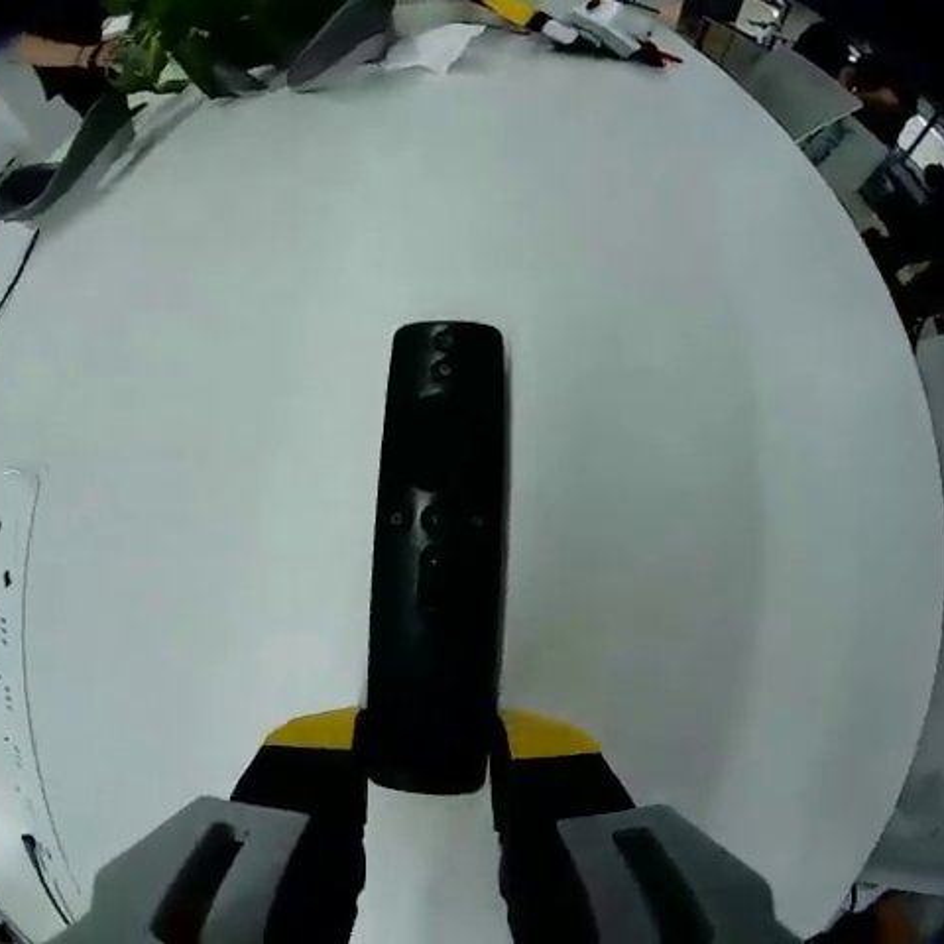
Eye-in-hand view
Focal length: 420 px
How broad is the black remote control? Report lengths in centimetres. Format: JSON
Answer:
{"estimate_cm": 3.5}
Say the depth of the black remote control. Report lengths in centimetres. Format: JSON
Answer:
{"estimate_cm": 9.8}
